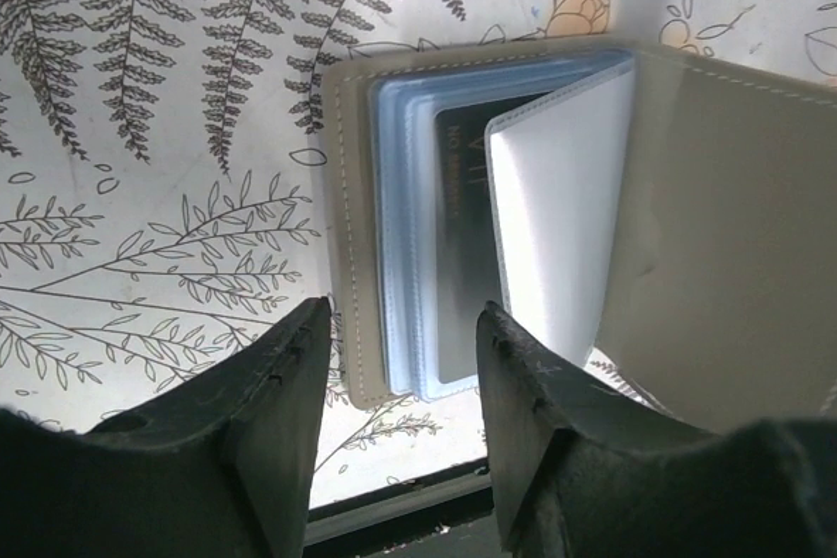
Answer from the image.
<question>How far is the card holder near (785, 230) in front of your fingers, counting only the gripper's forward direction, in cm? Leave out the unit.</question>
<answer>0.9</answer>
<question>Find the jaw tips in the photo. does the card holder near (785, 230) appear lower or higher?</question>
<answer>higher</answer>
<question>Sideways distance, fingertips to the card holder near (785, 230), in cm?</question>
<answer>right: 8.9</answer>
